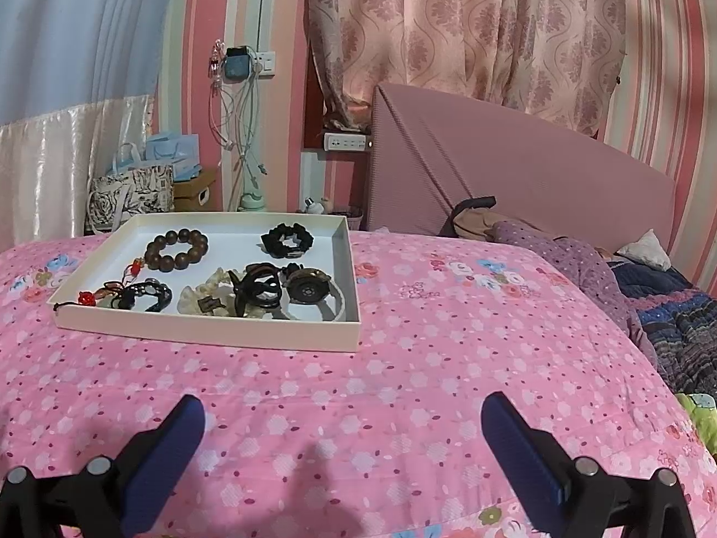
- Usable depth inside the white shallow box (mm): 29 millimetres
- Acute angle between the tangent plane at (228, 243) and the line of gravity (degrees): 86°
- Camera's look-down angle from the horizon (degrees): 29°
